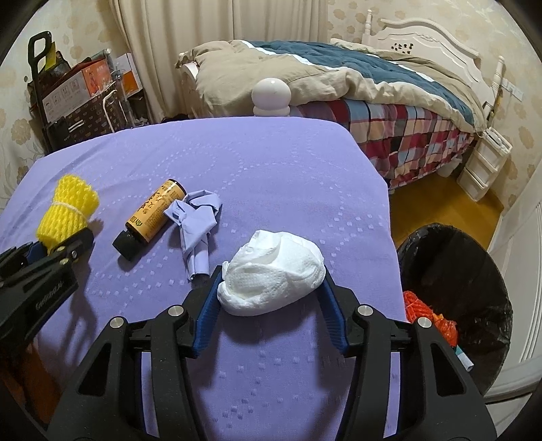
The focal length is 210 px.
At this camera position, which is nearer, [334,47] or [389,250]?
[389,250]

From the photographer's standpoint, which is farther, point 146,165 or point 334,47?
point 334,47

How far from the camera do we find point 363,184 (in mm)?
177

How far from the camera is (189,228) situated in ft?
0.410

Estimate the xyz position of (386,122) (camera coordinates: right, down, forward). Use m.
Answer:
(0.306, -0.256, 0.454)

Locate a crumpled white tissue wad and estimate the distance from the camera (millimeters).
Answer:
[271,271], 87 millimeters

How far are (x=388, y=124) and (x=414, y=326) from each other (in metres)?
0.563

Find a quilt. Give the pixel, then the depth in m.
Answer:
(305, 68), 0.319 m

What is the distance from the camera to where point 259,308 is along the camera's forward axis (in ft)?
0.284

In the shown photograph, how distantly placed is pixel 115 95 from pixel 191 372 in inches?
56.46

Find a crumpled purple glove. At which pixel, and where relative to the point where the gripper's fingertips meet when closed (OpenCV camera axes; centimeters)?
(196, 224), offset (-4.9, -3.3, -0.2)

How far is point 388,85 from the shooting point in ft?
1.287

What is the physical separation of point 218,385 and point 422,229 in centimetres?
28.1

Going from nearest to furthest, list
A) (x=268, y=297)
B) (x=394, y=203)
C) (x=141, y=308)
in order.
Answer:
(x=268, y=297)
(x=141, y=308)
(x=394, y=203)

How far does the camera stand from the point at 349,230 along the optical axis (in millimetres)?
144

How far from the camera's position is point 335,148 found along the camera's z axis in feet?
0.701

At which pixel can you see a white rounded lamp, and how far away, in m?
[271,93], 0.260 m

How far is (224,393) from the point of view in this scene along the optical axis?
0.079m

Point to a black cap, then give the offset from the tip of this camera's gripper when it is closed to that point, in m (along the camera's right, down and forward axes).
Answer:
(128, 245), offset (-0.101, -0.018, -0.008)

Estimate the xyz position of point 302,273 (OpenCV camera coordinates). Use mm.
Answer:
(14, 24, 90)

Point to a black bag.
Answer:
(457,271)

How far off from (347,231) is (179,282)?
12.0 centimetres

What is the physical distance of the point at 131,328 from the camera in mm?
64
